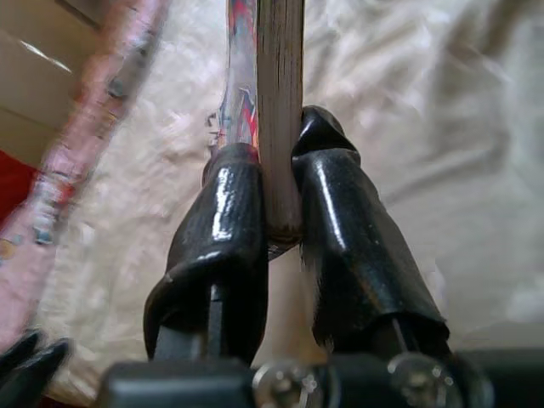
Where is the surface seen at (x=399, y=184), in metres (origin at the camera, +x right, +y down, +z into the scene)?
(0.096, -0.014, 0.253)

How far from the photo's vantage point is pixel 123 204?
0.713m

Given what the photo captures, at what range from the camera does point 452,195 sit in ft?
0.724

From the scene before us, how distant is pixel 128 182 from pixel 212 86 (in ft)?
0.985

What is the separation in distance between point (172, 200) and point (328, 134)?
1.648 ft

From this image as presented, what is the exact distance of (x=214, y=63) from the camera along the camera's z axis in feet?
2.099

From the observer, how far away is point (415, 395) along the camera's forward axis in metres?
0.054

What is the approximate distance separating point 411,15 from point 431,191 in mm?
179

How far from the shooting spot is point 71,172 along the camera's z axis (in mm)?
988

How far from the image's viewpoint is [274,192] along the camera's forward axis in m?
0.077

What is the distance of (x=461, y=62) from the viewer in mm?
252

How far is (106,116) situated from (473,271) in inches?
39.54

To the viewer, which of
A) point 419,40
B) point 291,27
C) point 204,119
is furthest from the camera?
point 204,119

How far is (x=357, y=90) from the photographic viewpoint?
1.063ft

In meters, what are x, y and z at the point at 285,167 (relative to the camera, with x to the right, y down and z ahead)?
(0.003, -0.008, 0.077)

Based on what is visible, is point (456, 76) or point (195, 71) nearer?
point (456, 76)

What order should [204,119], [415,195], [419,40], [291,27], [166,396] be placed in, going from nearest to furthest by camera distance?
[166,396] → [291,27] → [415,195] → [419,40] → [204,119]

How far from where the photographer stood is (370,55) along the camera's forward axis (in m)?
0.329

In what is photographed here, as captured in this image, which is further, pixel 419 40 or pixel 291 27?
pixel 419 40

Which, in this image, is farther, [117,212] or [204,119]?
[117,212]

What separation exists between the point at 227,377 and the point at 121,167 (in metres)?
0.857

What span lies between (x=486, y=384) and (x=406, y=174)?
216 millimetres

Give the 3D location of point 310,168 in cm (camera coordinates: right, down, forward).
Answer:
(0.8, -0.7, 7.1)
